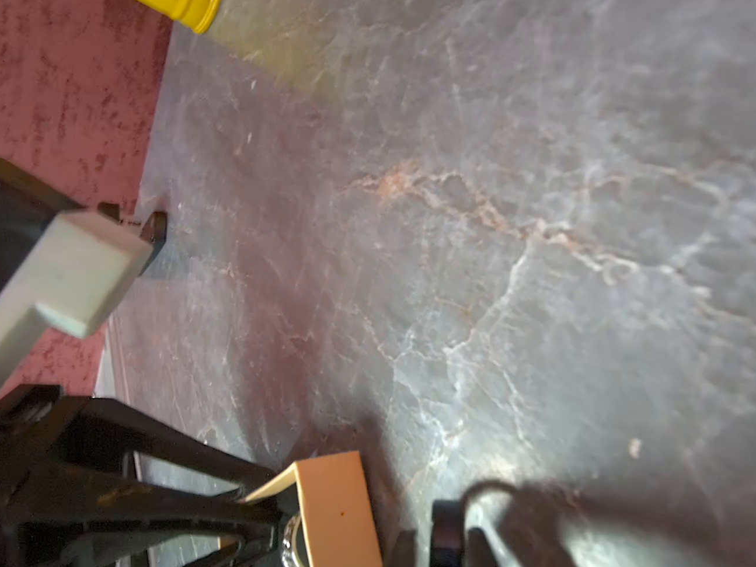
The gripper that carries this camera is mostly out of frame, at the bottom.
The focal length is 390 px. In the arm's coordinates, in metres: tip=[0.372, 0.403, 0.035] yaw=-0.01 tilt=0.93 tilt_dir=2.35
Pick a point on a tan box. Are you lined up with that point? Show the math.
Tan box: pixel (341, 540)
Going straight down, the gripper lands at: (435, 556)
Offset right in the image ≈ -0.045 m
Offset up in the image ≈ -0.008 m (as if seen from straight overhead; perspective puts the point's pixel above the landing spot)
Image right, in the arm's axes = (cos(yaw), sin(yaw)) = (cos(-0.01), sin(-0.01)) = (1.000, -0.010)
Image up, in the arm's axes = (-sin(yaw), cos(yaw)) = (0.010, 1.000)
Move = offset right × image right + offset up × image up = -0.045 × (1.000, -0.010) + (-0.008) × (0.010, 1.000) = (-0.045, -0.008) m
New position = tip + move = (0.372, 0.403) + (-0.045, -0.008) = (0.327, 0.395) m
Length of the move = √((-0.045)² + (-0.008)²) = 0.046 m
Lined up (within 0.02 m)? 0.046 ≥ 0.02, so no
